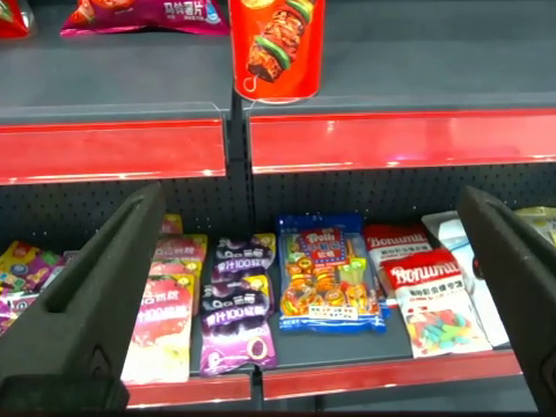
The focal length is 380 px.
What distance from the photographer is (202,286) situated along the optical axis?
2.082 feet

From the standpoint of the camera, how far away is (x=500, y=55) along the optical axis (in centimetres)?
35.3

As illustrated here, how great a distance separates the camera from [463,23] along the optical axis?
43.2 centimetres

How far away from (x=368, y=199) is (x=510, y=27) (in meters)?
0.370

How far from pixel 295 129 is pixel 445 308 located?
0.459 m

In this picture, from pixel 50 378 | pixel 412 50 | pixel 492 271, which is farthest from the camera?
pixel 412 50

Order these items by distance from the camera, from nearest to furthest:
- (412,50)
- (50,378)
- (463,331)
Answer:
(50,378) < (412,50) < (463,331)

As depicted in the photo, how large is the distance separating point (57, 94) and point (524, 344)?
0.321 meters

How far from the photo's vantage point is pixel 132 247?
0.323 feet

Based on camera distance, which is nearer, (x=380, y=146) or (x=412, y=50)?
(x=380, y=146)

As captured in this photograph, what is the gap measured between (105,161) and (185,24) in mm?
202

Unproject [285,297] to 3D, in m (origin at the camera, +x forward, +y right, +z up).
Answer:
(0.590, 0.013, -0.141)

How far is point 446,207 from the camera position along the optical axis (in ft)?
2.519

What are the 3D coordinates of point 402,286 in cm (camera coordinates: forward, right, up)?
(60.1, 20.2, -12.8)

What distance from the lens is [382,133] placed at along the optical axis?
0.265 meters

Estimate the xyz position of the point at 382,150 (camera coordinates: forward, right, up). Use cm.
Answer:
(26.9, 7.5, 4.1)

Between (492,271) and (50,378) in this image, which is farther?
(492,271)

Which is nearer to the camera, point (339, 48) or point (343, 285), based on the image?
point (339, 48)

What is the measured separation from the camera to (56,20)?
432mm

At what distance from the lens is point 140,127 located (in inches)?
10.18

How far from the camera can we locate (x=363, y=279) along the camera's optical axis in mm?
619

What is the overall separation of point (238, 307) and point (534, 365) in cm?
53.8
